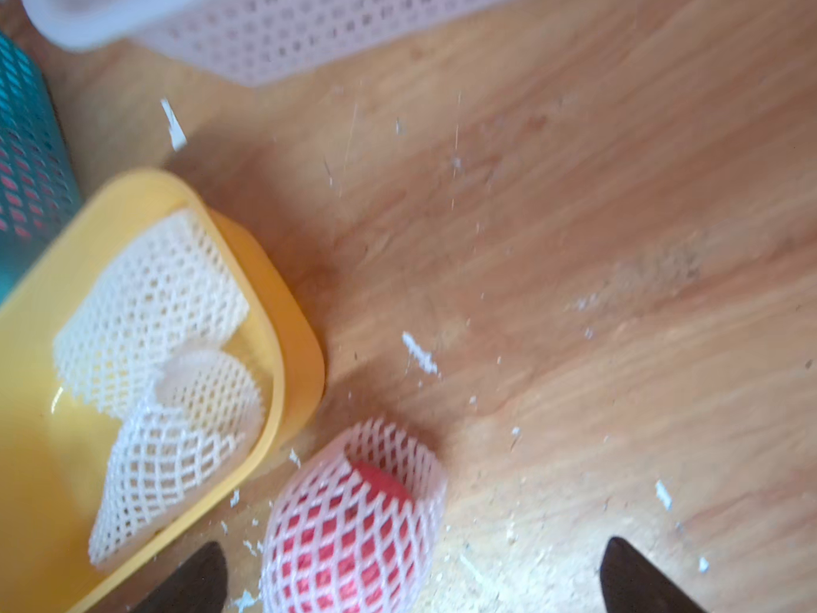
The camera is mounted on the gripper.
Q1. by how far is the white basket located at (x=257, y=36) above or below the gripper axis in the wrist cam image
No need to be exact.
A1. up by 13 cm

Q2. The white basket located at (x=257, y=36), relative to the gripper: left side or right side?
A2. left

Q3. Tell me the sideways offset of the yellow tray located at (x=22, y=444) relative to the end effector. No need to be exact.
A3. left by 29 cm

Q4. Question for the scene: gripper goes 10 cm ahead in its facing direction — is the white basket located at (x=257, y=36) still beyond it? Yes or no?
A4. yes

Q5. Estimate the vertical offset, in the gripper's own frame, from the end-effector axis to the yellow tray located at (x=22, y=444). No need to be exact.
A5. down by 10 cm

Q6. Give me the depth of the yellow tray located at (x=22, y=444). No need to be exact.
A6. about 29 cm

